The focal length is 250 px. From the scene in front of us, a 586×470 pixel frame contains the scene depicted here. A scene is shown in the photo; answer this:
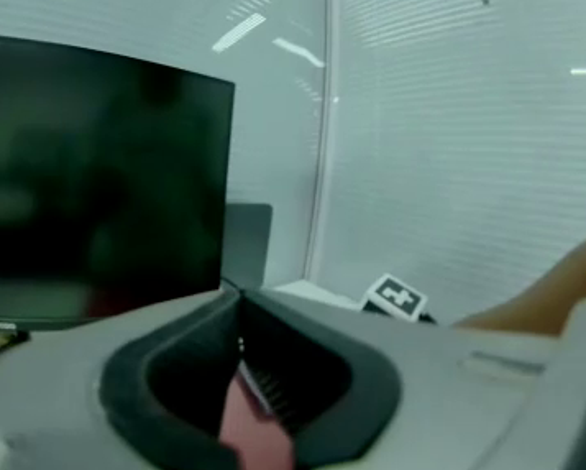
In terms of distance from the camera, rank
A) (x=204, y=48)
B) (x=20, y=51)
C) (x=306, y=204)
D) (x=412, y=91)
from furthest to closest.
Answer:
(x=306, y=204)
(x=412, y=91)
(x=204, y=48)
(x=20, y=51)

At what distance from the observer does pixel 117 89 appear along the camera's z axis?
0.222m

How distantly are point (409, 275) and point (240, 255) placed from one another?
0.446m

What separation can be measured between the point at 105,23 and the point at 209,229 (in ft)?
1.473

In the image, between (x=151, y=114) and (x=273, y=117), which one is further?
(x=273, y=117)

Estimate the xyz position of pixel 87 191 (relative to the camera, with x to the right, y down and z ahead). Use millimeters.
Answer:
(-246, -41, 232)

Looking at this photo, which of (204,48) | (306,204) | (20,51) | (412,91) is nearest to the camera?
(20,51)

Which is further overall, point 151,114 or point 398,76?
point 398,76

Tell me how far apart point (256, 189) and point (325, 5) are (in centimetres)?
72.3

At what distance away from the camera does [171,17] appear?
1.145 ft

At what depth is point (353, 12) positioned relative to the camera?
632 millimetres

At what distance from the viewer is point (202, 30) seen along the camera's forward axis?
1.341 ft

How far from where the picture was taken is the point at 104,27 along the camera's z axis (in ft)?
0.872

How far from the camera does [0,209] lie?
16.3 centimetres

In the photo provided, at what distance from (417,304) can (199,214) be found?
308 millimetres

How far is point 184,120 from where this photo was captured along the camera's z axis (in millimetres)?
296

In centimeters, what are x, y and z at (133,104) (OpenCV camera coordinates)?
(-20.1, -16.3, 24.2)

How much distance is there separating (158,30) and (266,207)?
48.7cm

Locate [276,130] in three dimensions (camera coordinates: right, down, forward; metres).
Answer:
(-0.037, -0.284, 0.643)

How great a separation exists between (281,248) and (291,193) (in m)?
0.172

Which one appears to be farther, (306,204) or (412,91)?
(306,204)

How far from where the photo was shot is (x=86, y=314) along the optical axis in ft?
0.861

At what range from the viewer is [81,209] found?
0.761 feet
